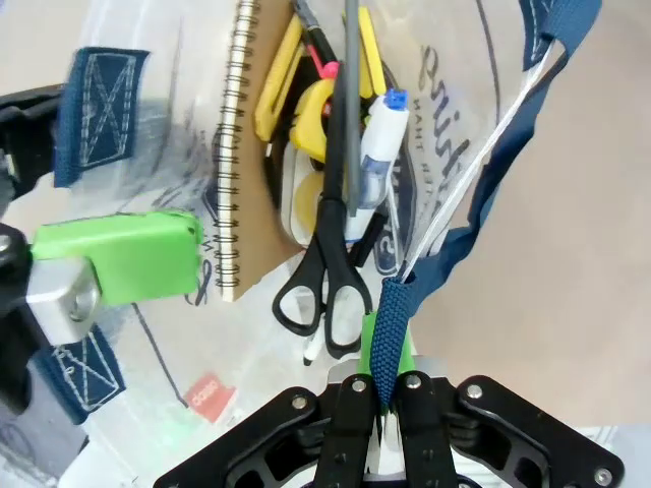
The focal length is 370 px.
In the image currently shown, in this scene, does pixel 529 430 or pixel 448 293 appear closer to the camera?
pixel 529 430

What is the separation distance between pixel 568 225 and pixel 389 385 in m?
0.292

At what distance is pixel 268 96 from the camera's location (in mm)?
194

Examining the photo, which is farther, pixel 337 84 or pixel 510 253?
pixel 510 253

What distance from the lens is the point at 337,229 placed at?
23.1 centimetres

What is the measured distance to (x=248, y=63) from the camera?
0.517 feet

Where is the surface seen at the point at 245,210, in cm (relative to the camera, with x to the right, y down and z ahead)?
(-3.9, -2.3, 18.8)

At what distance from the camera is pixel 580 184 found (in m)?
0.286

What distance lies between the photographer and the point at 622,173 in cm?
27.3

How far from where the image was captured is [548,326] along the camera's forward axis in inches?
12.45

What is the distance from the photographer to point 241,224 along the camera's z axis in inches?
7.28

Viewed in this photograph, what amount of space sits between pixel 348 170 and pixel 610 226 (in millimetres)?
280

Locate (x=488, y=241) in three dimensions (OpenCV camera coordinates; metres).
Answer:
(0.152, -0.012, 0.313)

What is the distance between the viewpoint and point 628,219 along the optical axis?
0.280m

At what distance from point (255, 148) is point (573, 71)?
309mm

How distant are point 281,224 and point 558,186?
10.03 inches

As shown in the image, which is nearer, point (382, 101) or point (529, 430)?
point (529, 430)

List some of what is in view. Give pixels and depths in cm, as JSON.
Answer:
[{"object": "spiral-bound notebook", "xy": [245, 153], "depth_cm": 18.0}, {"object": "blue cap", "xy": [396, 100], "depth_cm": 19.5}]
